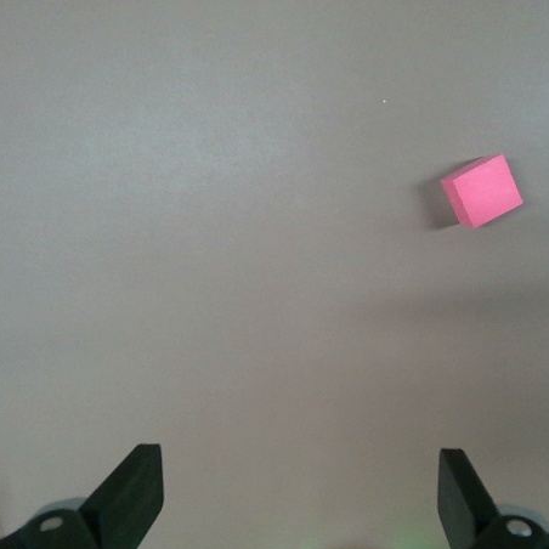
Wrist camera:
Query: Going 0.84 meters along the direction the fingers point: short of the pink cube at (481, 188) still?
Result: nope
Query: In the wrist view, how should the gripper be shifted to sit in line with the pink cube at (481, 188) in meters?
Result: 0.173 meters right; 0.148 meters up
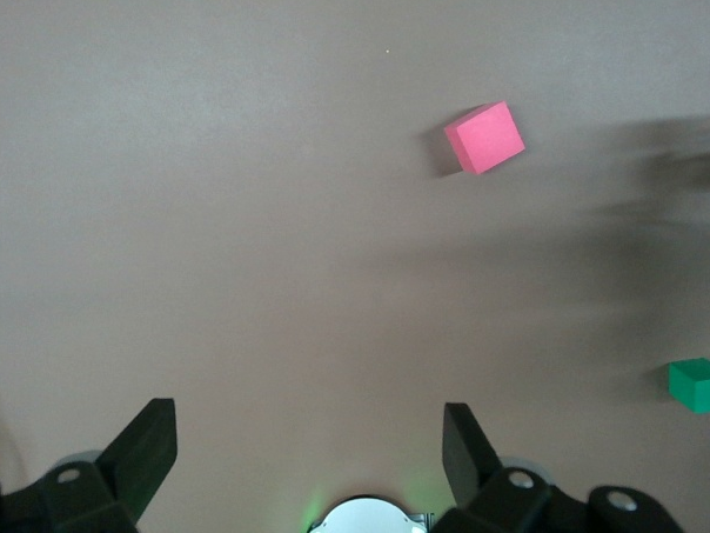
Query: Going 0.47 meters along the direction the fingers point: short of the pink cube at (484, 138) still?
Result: nope
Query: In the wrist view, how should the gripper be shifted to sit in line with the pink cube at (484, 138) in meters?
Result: 0.171 meters right; 0.161 meters up
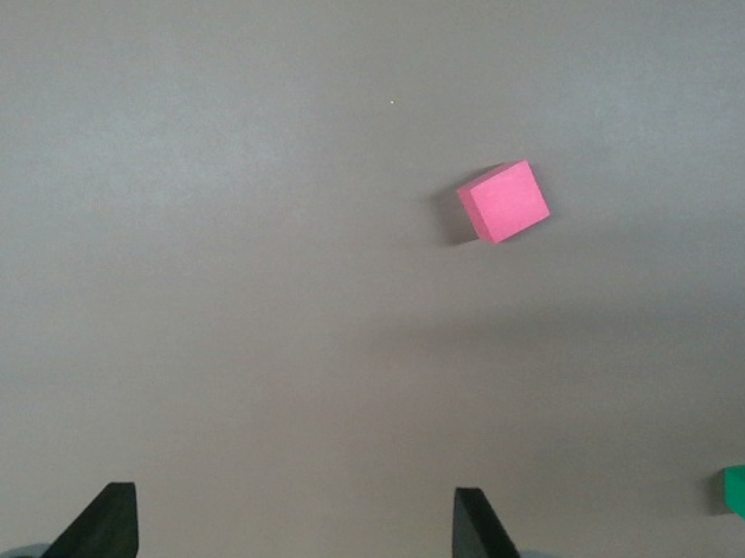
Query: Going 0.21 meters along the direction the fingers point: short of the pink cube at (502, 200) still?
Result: yep
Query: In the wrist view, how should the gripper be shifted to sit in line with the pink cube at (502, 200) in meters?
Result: 0.174 meters right; 0.139 meters up
